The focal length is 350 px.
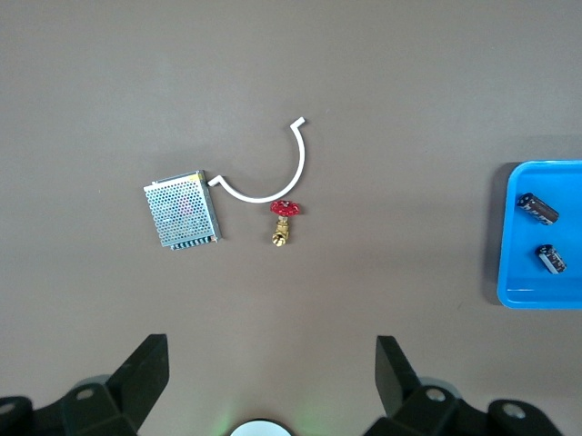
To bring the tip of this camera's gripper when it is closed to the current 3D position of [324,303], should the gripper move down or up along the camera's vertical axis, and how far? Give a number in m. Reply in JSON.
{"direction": "down", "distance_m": 0.094}

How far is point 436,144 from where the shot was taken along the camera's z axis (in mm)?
609

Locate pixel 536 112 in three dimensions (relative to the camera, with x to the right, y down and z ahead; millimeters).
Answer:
(411, -187, 593)

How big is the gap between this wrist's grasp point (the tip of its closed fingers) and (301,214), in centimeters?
48.2

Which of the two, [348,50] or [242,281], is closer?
[348,50]

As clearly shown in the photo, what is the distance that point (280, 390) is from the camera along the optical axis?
71.0 cm

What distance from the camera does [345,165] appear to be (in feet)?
2.04

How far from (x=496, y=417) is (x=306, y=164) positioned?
0.55 metres

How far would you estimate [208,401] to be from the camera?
72.0 centimetres

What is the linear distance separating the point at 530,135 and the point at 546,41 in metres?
0.15

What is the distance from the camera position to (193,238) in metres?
0.62

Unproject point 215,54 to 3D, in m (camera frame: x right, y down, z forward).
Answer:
(-0.133, -0.283, 0.593)

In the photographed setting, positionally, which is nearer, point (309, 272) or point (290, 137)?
point (290, 137)

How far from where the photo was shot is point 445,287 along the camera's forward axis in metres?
0.66

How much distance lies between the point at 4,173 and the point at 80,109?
193 mm

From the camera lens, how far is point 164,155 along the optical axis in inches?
24.71

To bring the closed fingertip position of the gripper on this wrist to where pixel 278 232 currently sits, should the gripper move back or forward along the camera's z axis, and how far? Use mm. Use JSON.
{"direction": "forward", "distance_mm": 452}

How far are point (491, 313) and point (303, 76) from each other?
0.56 metres

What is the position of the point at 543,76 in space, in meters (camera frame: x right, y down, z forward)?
(0.416, -0.242, 0.582)

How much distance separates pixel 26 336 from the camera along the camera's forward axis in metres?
0.70

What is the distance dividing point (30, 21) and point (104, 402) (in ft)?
2.42

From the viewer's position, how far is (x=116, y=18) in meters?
0.59

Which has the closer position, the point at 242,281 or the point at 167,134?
the point at 167,134

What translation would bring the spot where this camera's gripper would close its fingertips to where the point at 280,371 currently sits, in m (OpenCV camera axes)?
(-0.016, 0.238, 0.538)

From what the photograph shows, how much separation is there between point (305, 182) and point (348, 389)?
1.391ft
